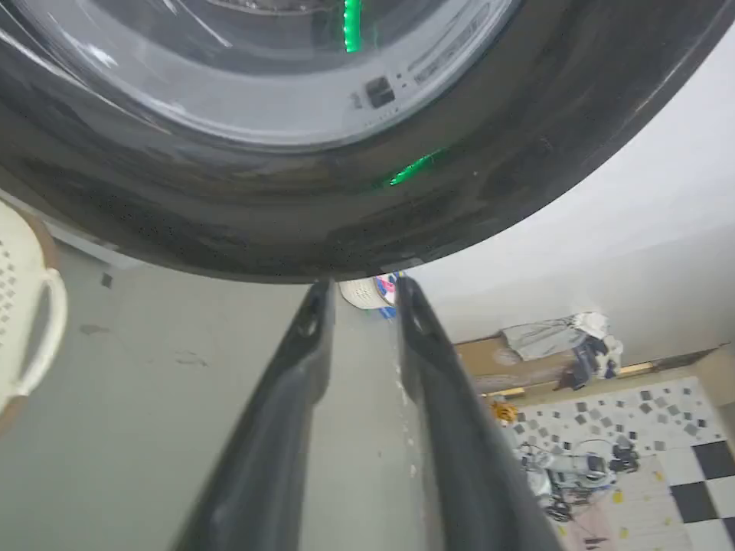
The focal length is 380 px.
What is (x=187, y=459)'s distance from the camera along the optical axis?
614 mm

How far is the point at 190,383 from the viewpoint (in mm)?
663

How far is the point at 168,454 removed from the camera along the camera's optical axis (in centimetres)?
58.6

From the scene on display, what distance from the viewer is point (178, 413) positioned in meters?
0.624

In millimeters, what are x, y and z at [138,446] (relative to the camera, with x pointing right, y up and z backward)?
(-335, -251, -544)

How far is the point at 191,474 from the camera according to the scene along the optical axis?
607mm

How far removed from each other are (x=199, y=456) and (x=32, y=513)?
251mm

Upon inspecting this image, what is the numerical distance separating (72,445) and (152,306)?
23.2 cm

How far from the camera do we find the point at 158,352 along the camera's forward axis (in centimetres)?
61.8

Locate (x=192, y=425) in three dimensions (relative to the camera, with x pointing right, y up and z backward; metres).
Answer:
(-0.301, -0.258, -0.644)

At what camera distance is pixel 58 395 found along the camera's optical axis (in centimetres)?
46.1

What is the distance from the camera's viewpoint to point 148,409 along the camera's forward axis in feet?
1.893

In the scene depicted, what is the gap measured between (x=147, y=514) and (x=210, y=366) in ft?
0.830

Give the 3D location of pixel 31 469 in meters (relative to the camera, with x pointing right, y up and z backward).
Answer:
(-0.384, -0.222, -0.413)

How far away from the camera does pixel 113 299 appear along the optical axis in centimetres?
56.1
